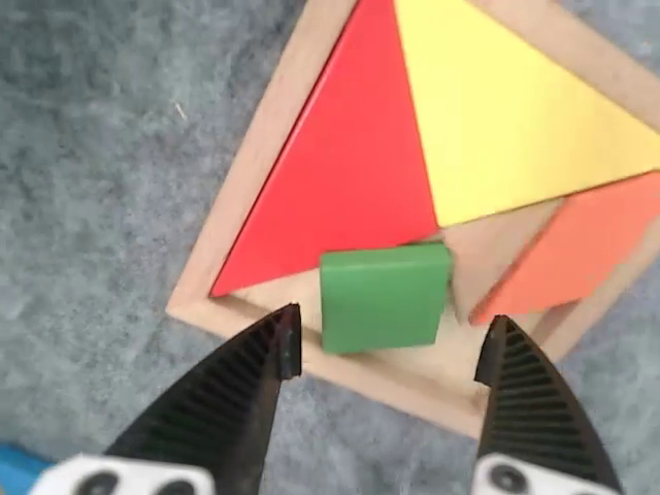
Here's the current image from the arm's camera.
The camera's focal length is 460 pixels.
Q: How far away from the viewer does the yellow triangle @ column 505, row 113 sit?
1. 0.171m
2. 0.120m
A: 2
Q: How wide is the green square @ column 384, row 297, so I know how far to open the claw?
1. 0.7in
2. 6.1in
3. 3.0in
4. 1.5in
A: 4
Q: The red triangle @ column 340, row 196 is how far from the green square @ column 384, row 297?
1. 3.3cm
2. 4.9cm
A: 1
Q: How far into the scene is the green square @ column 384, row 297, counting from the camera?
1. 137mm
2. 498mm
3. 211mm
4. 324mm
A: 1
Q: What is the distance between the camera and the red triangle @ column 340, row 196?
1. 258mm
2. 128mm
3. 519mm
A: 2
